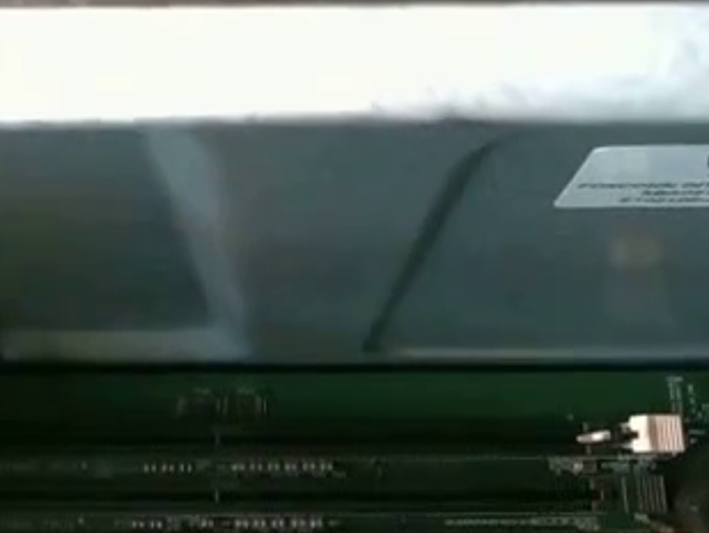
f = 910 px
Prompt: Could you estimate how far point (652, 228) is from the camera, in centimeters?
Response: 9.9 cm

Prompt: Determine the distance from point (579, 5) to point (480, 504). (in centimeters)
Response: 15.0 cm

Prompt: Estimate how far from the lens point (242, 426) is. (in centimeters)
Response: 17.9 cm

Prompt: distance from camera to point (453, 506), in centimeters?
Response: 17.7 cm

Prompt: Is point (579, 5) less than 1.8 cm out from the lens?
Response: No

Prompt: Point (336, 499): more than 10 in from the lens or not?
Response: No

